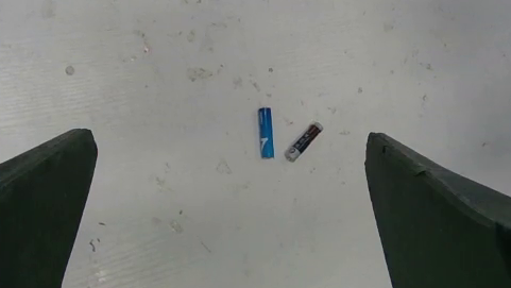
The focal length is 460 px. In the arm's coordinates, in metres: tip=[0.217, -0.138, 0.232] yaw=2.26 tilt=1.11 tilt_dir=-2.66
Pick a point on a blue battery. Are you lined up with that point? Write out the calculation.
Blue battery: pixel (265, 113)
Spot straight below the gripper: (128, 156)
Offset right in the picture ≈ 0.111 m
Offset up in the picture ≈ 0.038 m
Picture right, in the arm's axes = (cos(yaw), sin(yaw)) = (cos(2.26), sin(2.26)) = (-0.636, 0.772)
Picture up, in the arm's axes = (-sin(yaw), cos(yaw)) = (-0.772, -0.636)
Move = offset right × picture right + offset up × picture up = 0.111 × (-0.636, 0.772) + 0.038 × (-0.772, -0.636) = (-0.100, 0.062) m
Goal = tip + move = (0.217, -0.138) + (-0.100, 0.062) = (0.117, -0.076) m
Distance to move = √((-0.100)² + 0.062²) = 0.118 m
Lined up (within 0.02 m)? 0.118 ≥ 0.02, so no
